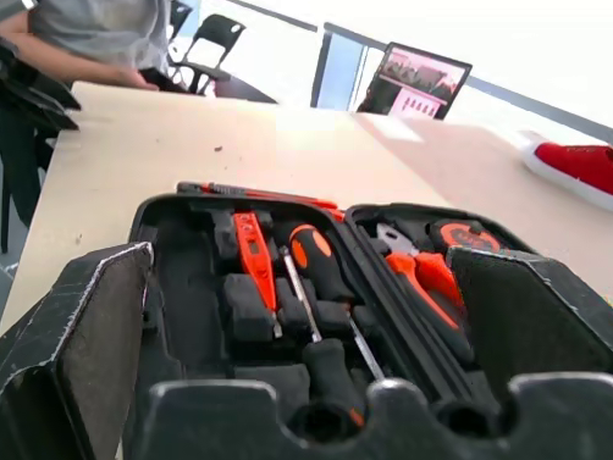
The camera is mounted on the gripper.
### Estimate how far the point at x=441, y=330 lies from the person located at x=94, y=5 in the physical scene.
85.6 cm.

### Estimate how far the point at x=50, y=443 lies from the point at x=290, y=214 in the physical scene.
30.5 cm.

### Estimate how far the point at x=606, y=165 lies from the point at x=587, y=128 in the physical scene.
34.5 cm.

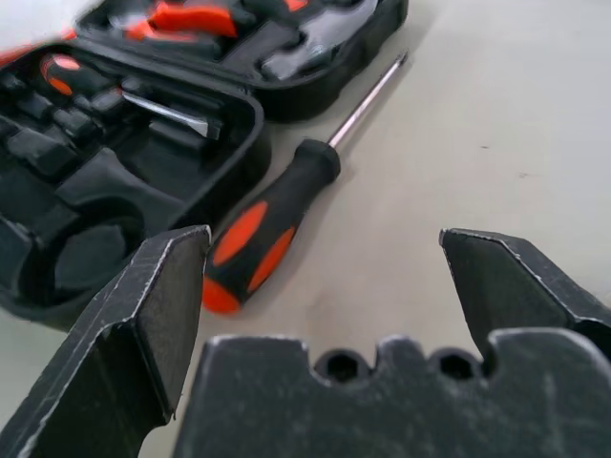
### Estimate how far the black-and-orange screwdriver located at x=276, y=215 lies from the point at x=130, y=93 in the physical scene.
13.8 cm.

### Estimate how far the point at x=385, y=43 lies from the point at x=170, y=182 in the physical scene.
14.9 cm.

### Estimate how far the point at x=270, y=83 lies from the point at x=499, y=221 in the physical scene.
12.4 cm.

